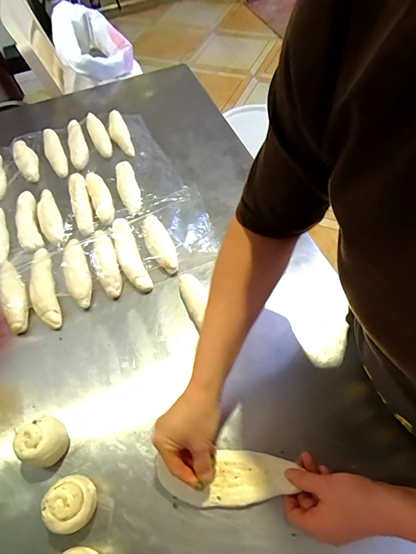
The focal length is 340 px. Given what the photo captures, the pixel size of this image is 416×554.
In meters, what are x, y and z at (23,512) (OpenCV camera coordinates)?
(-0.258, 0.332, 0.481)

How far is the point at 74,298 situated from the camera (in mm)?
581

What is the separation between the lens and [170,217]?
2.135 feet

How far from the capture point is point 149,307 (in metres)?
0.580

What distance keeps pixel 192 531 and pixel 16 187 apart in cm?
69.5

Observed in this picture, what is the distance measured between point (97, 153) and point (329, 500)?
2.532ft

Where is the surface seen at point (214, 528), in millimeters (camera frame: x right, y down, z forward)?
(8, 307, 407)

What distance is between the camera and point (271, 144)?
35.7cm

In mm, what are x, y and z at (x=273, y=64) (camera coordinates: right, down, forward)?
(418, -1345, 2219)

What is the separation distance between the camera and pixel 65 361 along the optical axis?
21.21 inches

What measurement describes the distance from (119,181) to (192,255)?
0.790 feet

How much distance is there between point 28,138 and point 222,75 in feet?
5.518

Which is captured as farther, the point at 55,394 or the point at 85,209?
the point at 85,209

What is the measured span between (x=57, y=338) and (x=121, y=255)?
170 mm

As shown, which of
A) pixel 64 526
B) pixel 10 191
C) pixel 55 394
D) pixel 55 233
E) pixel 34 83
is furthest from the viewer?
pixel 34 83

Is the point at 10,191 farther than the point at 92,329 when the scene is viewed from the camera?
Yes

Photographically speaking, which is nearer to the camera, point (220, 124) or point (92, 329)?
point (92, 329)

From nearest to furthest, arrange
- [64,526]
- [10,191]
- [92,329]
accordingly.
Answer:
1. [64,526]
2. [92,329]
3. [10,191]

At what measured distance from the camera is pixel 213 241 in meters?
0.633

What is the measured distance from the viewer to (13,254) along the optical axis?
2.073 feet

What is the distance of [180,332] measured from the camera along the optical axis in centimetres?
56.7

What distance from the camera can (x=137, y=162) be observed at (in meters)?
0.760

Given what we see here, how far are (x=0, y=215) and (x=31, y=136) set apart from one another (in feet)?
0.722
